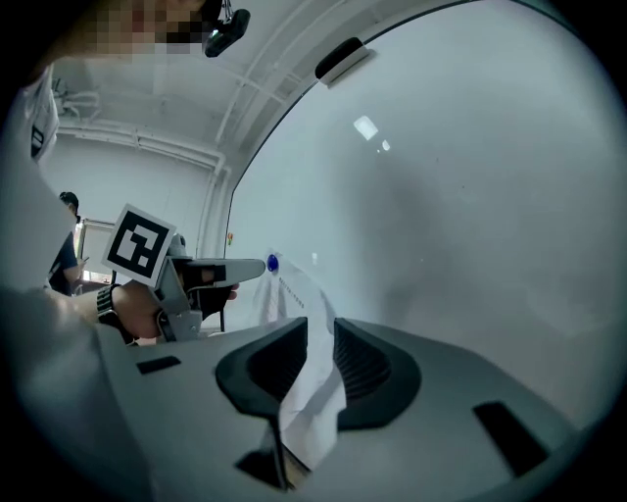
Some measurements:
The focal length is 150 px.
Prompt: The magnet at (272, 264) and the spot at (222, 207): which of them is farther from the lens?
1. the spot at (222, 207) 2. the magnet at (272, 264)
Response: 1.

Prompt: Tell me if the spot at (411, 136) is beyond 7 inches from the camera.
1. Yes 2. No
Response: 2.

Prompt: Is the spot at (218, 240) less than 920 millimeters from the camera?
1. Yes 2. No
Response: 2.

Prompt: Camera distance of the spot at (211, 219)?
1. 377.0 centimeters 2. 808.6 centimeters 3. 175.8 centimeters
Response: 3.

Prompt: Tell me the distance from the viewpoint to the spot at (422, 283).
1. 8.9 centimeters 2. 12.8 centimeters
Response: 1.

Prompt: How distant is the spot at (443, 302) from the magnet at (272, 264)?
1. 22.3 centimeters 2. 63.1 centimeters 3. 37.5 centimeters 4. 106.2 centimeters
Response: 1.

